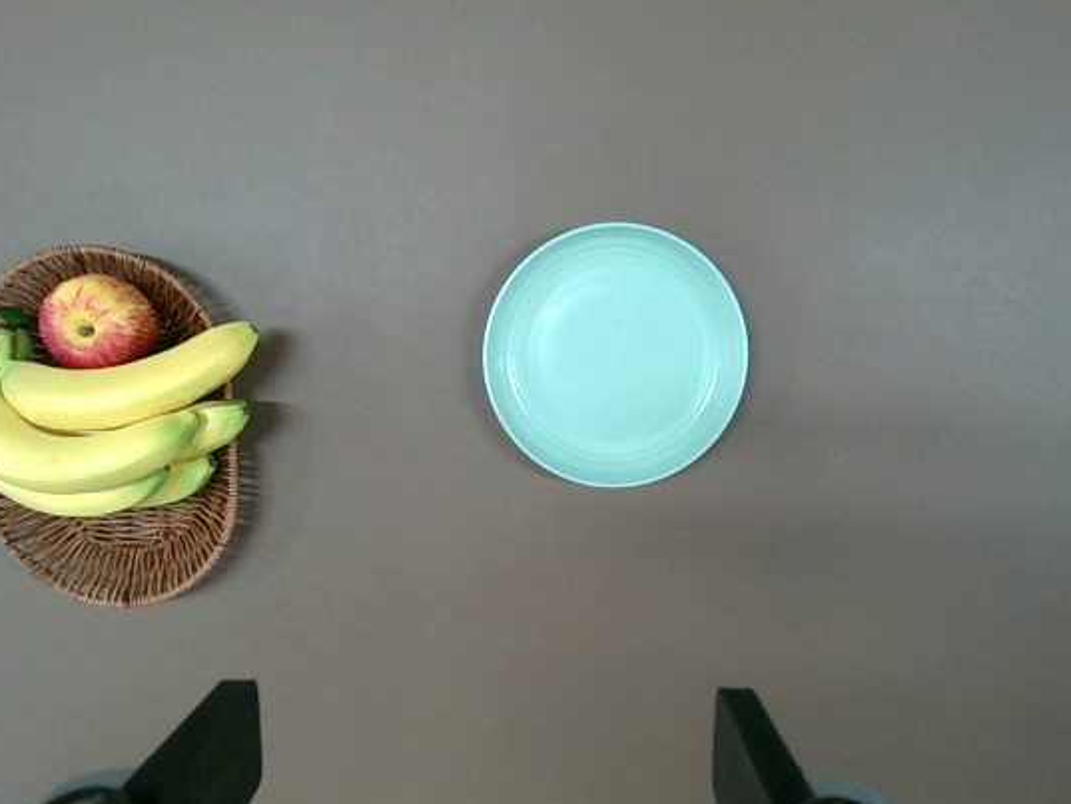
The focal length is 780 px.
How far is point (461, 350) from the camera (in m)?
0.608
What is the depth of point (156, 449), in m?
0.527
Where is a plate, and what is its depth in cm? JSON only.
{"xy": [615, 356], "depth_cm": 60.2}
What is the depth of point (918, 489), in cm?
62.0
